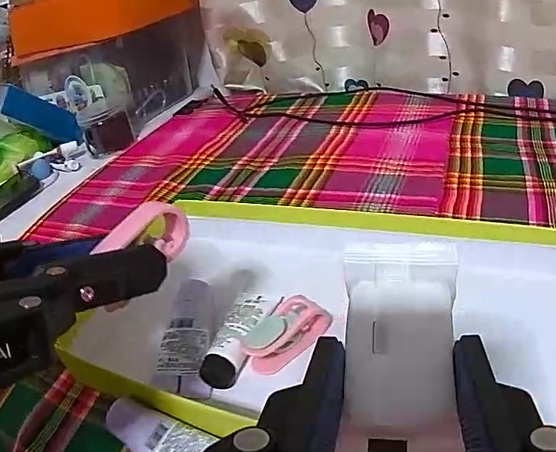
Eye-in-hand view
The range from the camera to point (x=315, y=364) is 11.1 cm.
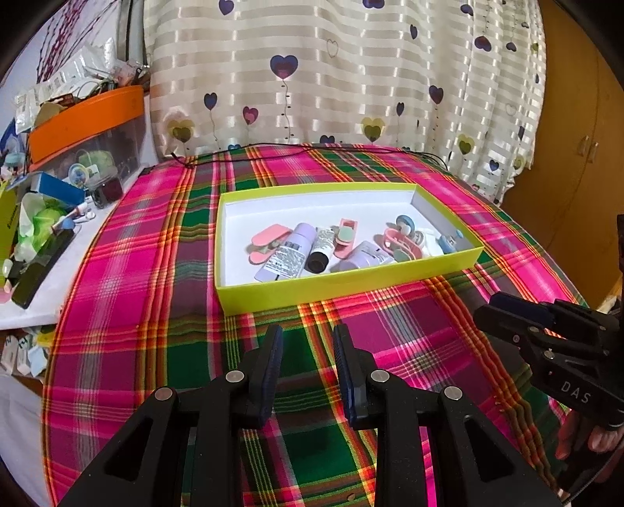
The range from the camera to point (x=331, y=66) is 44.4 cm.
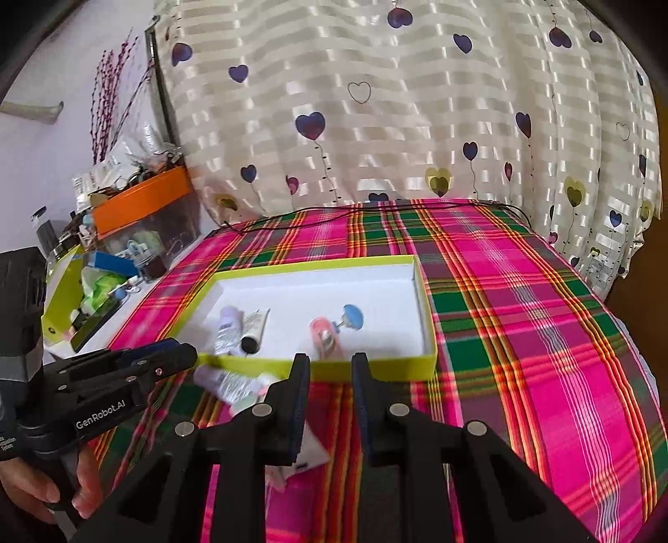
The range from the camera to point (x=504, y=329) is 21.8 cm.
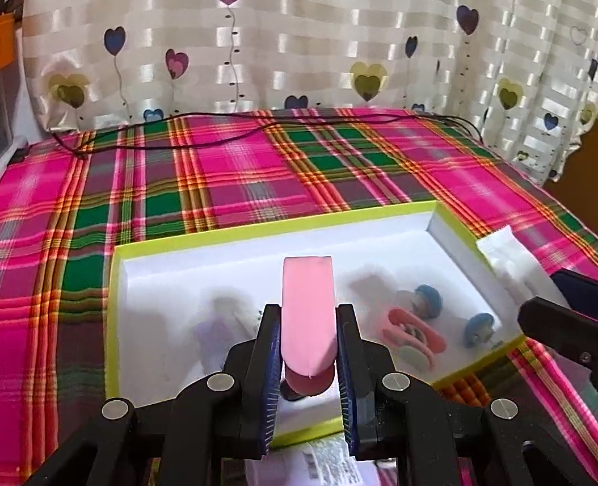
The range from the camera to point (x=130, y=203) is 33.0 cm.
